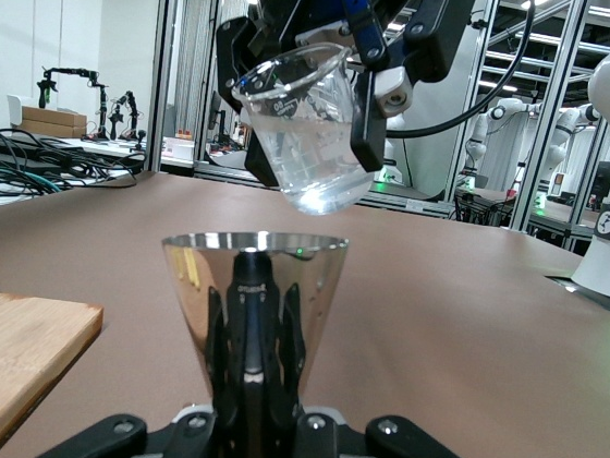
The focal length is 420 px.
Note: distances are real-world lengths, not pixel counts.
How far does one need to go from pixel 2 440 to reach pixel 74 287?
20.6 cm

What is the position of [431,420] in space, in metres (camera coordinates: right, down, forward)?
(0.086, 0.130, 0.287)

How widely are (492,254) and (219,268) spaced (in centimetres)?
91.0

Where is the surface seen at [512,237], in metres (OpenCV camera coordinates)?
(0.592, 0.023, 1.219)

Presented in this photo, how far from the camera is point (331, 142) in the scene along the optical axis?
23.4 cm

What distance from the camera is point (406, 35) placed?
240 millimetres

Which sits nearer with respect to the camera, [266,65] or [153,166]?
[266,65]

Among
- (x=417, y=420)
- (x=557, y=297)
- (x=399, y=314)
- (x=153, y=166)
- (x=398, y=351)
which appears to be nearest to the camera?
(x=417, y=420)

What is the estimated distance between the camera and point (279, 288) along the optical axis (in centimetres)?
10.5

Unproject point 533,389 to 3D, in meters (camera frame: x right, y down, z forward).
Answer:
(0.188, 0.133, 0.352)

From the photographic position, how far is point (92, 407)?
0.780 ft

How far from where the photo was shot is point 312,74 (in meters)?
0.218

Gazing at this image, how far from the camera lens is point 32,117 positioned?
2207 mm

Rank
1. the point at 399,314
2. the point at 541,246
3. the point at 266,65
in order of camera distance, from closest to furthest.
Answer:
the point at 266,65
the point at 399,314
the point at 541,246

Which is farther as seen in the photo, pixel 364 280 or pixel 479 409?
pixel 364 280

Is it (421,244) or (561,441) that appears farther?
(421,244)

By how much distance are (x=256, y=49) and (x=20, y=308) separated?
25.3 cm

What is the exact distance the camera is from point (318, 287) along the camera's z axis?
11.2 cm

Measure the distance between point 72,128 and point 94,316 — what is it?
2.370 m

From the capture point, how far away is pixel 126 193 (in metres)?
0.904

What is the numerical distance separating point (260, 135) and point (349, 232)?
0.661 m

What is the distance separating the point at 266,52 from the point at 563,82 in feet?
4.322

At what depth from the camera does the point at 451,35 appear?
0.243m
